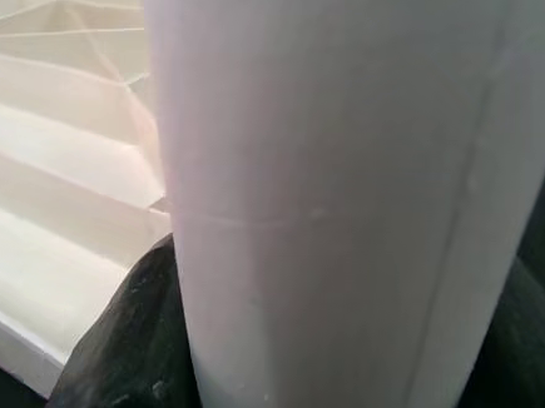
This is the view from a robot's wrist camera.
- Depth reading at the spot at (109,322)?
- Around 64 millimetres
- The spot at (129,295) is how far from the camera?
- Around 66 millimetres
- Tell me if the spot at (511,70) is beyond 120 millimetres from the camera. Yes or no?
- No
